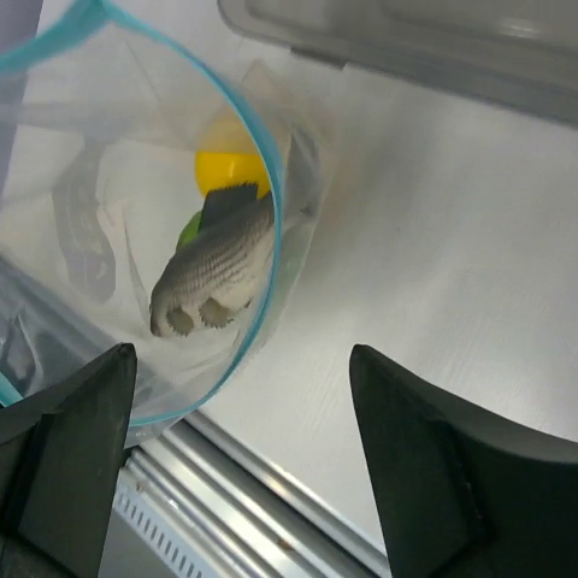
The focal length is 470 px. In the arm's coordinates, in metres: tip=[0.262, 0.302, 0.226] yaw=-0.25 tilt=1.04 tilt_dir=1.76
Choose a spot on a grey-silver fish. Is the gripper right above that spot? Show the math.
Grey-silver fish: at (216, 273)
Spot straight below the gripper: (430, 328)
Gap right in the image ~ -0.092 m
Gap up in the image ~ 0.035 m
Image right, in the arm's axes = (cos(yaw), sin(yaw)) = (cos(-0.25), sin(-0.25)) = (0.969, -0.247)
Image up, in the arm's axes = (-sin(yaw), cos(yaw)) = (0.247, 0.969)
Move = gap right * image right + gap up * image up = -0.092 * (0.969, -0.247) + 0.035 * (0.247, 0.969) = (-0.081, 0.057) m
Target = tip + move = (0.262, 0.302) + (-0.081, 0.057) = (0.181, 0.359) m
Distance to move = sqrt((-0.081)**2 + 0.057**2) = 0.099 m
Lined up (within 0.02 m)? 0.099 >= 0.02, so no
